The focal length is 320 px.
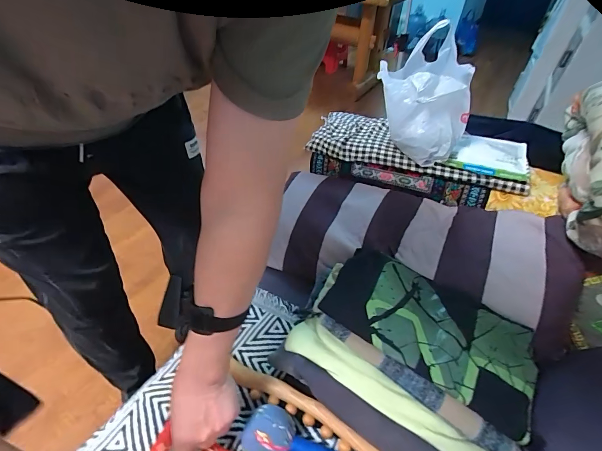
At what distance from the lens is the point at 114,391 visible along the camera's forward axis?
37.03 inches

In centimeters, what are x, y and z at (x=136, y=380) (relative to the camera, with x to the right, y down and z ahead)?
(-38.3, 36.1, 74.2)

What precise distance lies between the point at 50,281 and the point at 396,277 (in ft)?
1.90

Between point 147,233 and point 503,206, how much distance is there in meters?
1.23

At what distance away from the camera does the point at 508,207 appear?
2.220 feet

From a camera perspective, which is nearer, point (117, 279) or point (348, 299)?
point (348, 299)

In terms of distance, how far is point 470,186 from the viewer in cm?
71.4

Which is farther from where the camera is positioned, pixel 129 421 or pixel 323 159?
pixel 323 159

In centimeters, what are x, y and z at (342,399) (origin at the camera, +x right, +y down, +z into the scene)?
(5.7, 24.3, 44.6)

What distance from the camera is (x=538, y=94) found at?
1901mm

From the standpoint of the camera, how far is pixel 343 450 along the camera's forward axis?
18.68 inches

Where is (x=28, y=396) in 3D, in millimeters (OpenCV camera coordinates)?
(-262, 164, 307)

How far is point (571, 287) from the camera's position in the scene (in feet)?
1.87

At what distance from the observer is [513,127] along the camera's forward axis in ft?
3.09

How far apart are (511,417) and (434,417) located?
0.313 feet

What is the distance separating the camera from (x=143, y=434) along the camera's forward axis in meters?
0.51

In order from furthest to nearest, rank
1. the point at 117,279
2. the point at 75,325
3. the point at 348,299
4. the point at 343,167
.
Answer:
the point at 343,167 > the point at 117,279 > the point at 75,325 > the point at 348,299

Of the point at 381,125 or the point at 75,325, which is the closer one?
the point at 75,325

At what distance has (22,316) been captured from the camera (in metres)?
1.27

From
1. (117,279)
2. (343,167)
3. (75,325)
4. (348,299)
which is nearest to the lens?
(348,299)

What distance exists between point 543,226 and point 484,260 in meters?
0.12

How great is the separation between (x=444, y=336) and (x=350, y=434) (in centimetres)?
19.7

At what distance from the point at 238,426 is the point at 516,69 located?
281.6 centimetres
